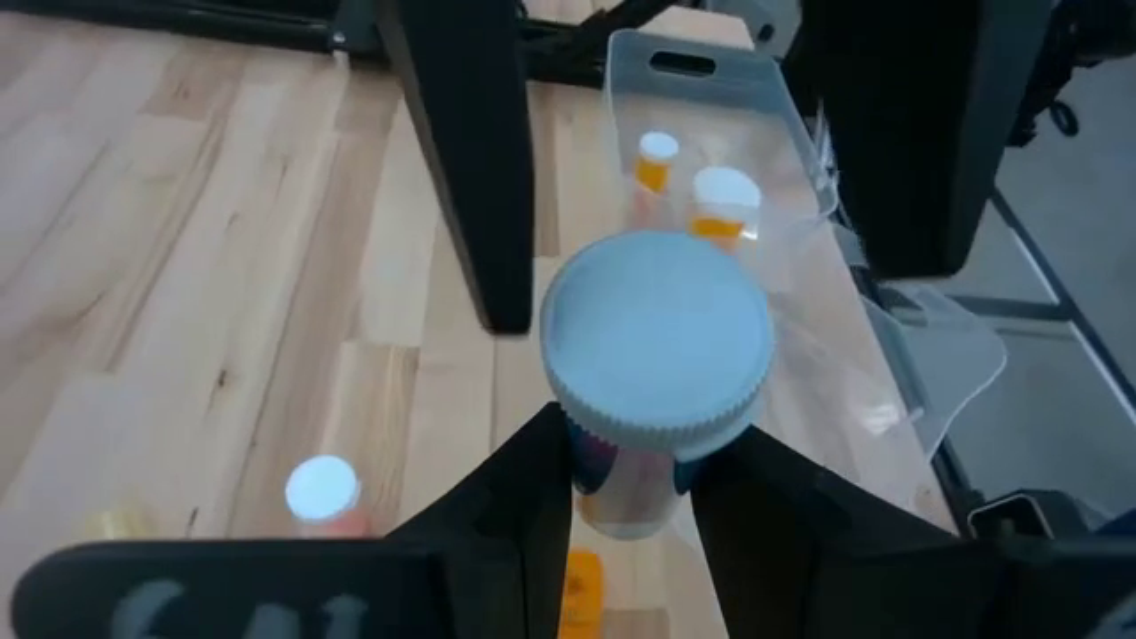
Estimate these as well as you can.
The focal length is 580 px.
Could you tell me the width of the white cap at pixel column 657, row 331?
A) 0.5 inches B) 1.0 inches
B)
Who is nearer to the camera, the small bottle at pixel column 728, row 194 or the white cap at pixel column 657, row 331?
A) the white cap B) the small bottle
A)
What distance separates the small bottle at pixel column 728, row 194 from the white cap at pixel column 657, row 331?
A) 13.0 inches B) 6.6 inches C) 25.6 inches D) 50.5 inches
A)
